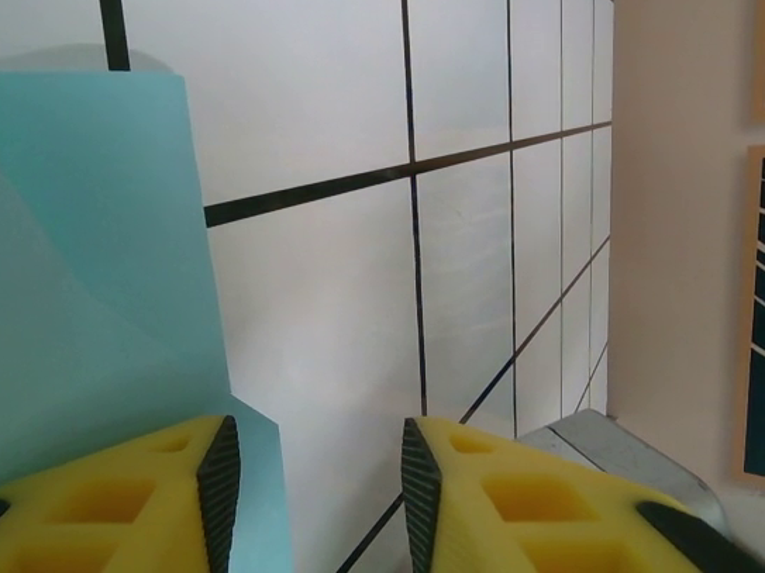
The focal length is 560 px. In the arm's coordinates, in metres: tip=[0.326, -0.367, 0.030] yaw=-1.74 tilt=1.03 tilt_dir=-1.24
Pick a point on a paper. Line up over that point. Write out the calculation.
Paper: at (34, 293)
Where the gripper would land: (220, 413)
Error right in the picture ≈ -0.036 m
Error up in the picture ≈ 0.027 m
Picture right, in the arm's axes = (cos(yaw), sin(yaw)) = (cos(-1.74), sin(-1.74)) = (-0.168, -0.986)
Picture up, in the arm's axes = (-sin(yaw), cos(yaw)) = (0.986, -0.168)
Move = error right × picture right + error up × picture up = -0.036 × (-0.168, -0.986) + 0.027 × (0.986, -0.168) = (0.033, 0.031) m
Target = tip + move = (0.326, -0.367) + (0.033, 0.031) = (0.359, -0.336) m
Length of the move = √(0.033² + 0.031²) = 0.045 m
Lined up before moving (within 0.02 m)? 0.045 ≥ 0.02, so no
